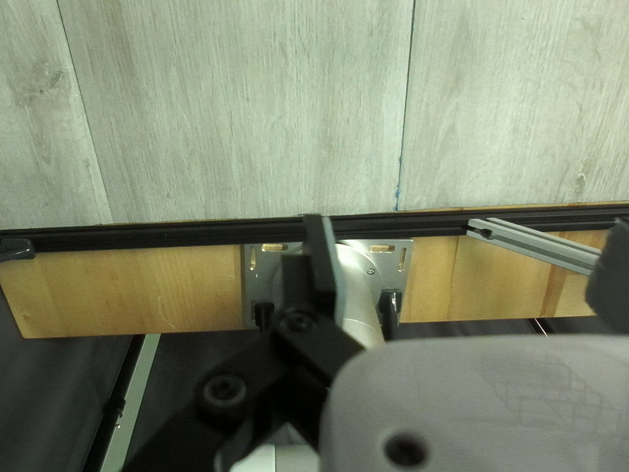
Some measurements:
The z-distance from the camera to the metal mounting plate seen at column 257, row 298 is 55.7 cm.
From the viewpoint of this photo, pixel column 5, row 115 is 43.2 cm away.
The camera's distance to pixel column 114, row 283 comes out to 54.0 cm.
Of pixel column 325, row 449 and pixel column 463, row 243, the one nearer the lens is pixel column 325, row 449.
The camera is separated from pixel column 392, row 53 by 43.4 cm.
Pixel column 583, row 49 lies at roughly 44.6 cm from the camera.
